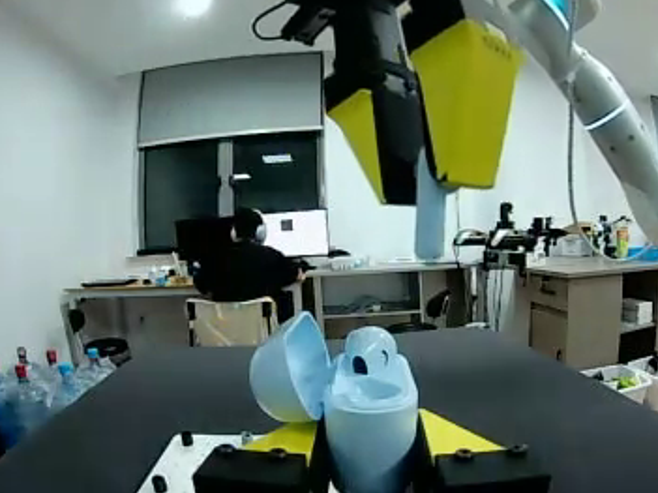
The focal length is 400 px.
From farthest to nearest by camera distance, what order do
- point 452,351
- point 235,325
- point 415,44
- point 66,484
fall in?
point 235,325 > point 452,351 > point 66,484 > point 415,44

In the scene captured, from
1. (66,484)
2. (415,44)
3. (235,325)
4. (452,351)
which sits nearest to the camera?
(415,44)

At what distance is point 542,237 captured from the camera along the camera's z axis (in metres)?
1.866

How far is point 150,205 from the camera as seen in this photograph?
3120 mm

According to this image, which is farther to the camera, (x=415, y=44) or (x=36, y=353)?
(x=36, y=353)

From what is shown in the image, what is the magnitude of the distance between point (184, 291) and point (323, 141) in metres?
1.580

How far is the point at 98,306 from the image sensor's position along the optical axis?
281.2 centimetres

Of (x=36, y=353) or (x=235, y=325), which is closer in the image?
(x=235, y=325)

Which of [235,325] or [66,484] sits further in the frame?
[235,325]

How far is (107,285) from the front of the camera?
2.296m

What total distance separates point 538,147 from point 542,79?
632mm

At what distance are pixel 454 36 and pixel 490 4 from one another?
0.019m

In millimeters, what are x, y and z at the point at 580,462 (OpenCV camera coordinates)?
(201, 175, 237)

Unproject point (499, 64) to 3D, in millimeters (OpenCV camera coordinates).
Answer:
(40, -45, 83)

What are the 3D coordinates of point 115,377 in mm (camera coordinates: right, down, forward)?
(-340, 199, 531)

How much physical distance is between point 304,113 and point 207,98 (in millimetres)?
847

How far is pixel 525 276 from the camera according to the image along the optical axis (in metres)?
1.957

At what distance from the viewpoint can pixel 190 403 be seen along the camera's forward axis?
43.8 cm

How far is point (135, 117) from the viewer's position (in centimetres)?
302.4

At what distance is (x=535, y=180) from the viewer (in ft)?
9.152

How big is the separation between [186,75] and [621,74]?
3847 mm

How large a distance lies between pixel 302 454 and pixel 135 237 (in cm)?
338.3

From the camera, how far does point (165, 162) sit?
3.131 m
